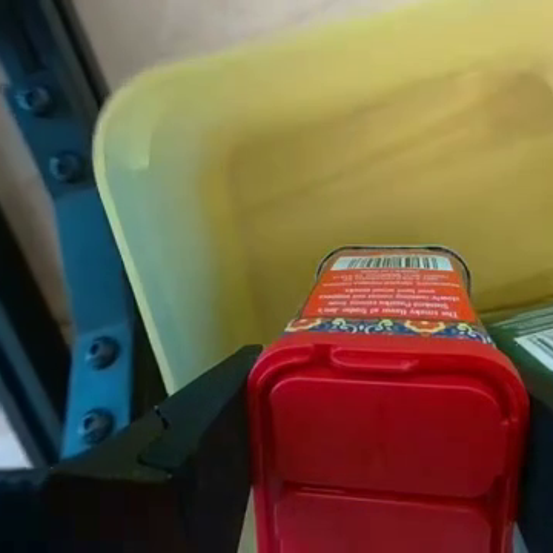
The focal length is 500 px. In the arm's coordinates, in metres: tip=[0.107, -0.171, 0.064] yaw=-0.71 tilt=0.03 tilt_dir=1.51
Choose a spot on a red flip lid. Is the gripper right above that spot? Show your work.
Red flip lid: at (389, 427)
Where the gripper would land: (371, 367)
Gap right in the picture ≈ 0.000 m
Gap up in the picture ≈ 0.006 m (measured in the arm's xy plane; from this camera angle, the point appears below the landing spot)
Picture right, in the arm's axes = (cos(yaw), sin(yaw)) = (cos(-0.71), sin(-0.71)) = (0.758, -0.652)
Picture up, in the arm's axes = (-sin(yaw), cos(yaw)) = (0.652, 0.758)
Move = gap right · picture right + gap up · picture up = 0.000 · (0.758, -0.652) + 0.006 · (0.652, 0.758) = (0.004, 0.005) m
New position = tip + move = (0.107, -0.171) + (0.004, 0.005) = (0.111, -0.166) m
Distance to move = √(0.004² + 0.005²) = 0.006 m
Lined up (within 0.02 m)? 0.006 < 0.02, so yes
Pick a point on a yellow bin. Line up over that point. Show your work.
Yellow bin: at (337, 106)
Where the gripper would land: (371, 367)
Gap right in the picture ≈ -0.008 m
Gap up in the picture ≈ 0.055 m
Picture right, in the arm's axes = (cos(yaw), sin(yaw)) = (cos(-0.71), sin(-0.71)) = (0.758, -0.652)
Picture up, in the arm's axes = (-sin(yaw), cos(yaw)) = (0.652, 0.758)
Move = gap right · picture right + gap up · picture up = -0.008 · (0.758, -0.652) + 0.055 · (0.652, 0.758) = (0.030, 0.047) m
New position = tip + move = (0.107, -0.171) + (0.030, 0.047) = (0.137, -0.124) m
Distance to move = √(0.030² + 0.047²) = 0.056 m
Lined up already (within 0.02 m)? 0.056 ≥ 0.02, so no
